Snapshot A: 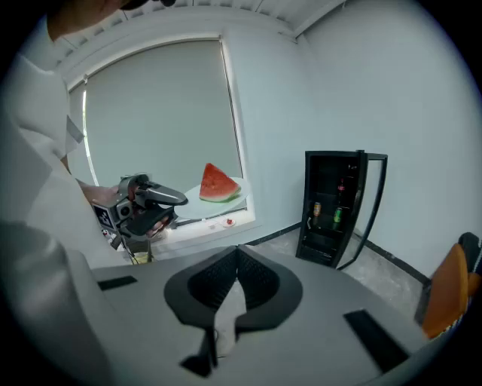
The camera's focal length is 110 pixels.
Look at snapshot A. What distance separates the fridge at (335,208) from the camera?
about 82.6 centimeters
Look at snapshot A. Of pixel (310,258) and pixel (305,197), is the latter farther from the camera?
no
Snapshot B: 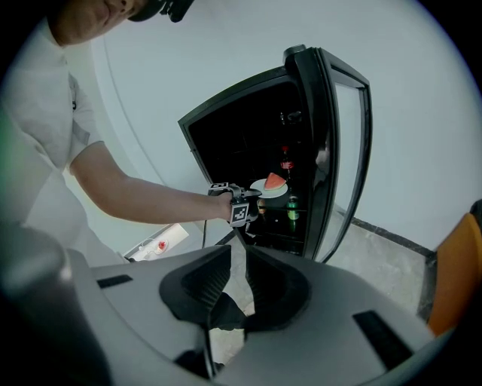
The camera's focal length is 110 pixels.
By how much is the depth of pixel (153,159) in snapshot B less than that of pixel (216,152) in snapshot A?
50.8 centimeters
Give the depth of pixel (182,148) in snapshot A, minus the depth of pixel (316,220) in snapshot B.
72.3 centimeters
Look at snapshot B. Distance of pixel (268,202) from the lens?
about 44.0 centimeters
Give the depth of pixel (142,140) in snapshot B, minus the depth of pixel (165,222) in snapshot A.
30.7 centimeters
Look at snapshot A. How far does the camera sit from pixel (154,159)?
about 91.7 centimeters
